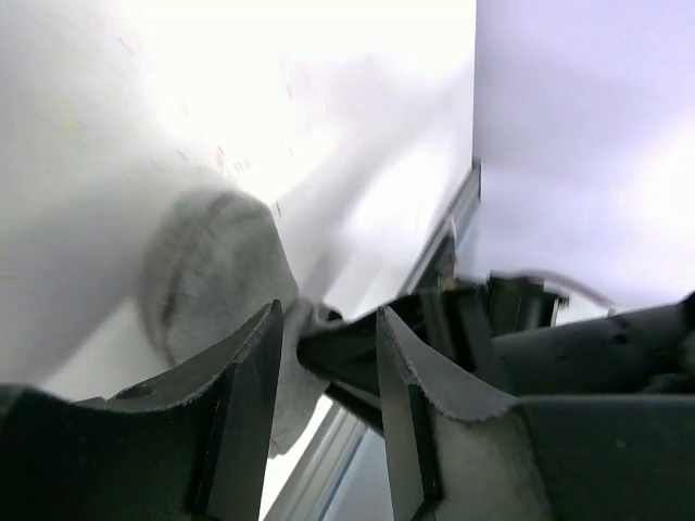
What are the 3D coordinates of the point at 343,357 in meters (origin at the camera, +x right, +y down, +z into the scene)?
(-0.001, 0.049, 0.221)

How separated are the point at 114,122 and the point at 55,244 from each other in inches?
1.80

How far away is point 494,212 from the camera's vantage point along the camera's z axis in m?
0.741

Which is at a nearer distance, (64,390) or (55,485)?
(55,485)

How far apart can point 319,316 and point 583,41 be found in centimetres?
53.1

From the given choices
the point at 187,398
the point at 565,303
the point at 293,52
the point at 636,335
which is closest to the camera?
the point at 187,398

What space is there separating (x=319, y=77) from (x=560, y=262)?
2.089ft

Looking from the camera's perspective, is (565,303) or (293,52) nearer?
(293,52)

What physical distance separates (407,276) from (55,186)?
0.371 m

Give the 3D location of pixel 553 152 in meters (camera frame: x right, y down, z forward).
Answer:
(0.313, -0.167, 0.637)

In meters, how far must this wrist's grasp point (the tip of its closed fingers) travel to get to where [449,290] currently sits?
0.079

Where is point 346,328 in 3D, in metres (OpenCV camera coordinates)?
(0.001, 0.036, 0.234)

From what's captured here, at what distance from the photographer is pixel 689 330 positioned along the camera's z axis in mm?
170

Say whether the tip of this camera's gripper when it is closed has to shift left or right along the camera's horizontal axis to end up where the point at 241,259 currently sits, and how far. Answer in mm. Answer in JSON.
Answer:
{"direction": "left", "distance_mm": 46}

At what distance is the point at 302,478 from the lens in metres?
0.313

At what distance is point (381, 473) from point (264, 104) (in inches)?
16.97

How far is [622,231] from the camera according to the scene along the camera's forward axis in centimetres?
65.8

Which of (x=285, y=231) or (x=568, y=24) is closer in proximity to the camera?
(x=285, y=231)

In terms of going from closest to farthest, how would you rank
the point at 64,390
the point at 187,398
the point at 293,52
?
1. the point at 187,398
2. the point at 64,390
3. the point at 293,52

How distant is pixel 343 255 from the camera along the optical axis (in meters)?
0.317

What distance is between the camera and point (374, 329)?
0.745 feet

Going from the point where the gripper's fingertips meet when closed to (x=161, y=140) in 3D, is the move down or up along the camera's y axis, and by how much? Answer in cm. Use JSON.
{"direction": "up", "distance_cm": 6.5}

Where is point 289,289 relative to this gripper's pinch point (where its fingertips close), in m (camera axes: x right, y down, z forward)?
(-0.027, -0.003, 0.098)

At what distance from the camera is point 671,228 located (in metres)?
0.623

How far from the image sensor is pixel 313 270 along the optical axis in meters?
0.281

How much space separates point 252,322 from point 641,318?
16.7cm

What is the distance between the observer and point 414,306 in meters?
0.225
